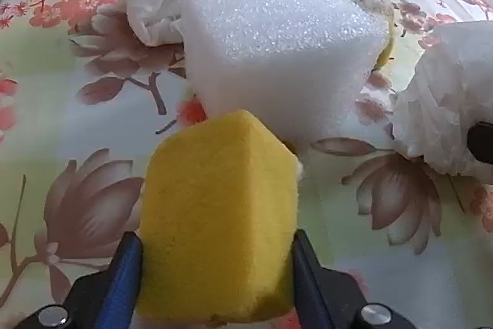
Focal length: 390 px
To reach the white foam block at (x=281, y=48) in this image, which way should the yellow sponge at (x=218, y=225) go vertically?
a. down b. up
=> b. up
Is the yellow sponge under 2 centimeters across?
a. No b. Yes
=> a. No
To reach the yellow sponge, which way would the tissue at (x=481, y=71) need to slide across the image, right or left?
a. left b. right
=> a. left
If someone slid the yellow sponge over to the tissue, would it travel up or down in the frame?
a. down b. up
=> b. up
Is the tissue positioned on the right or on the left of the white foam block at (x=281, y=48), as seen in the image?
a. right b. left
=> a. right
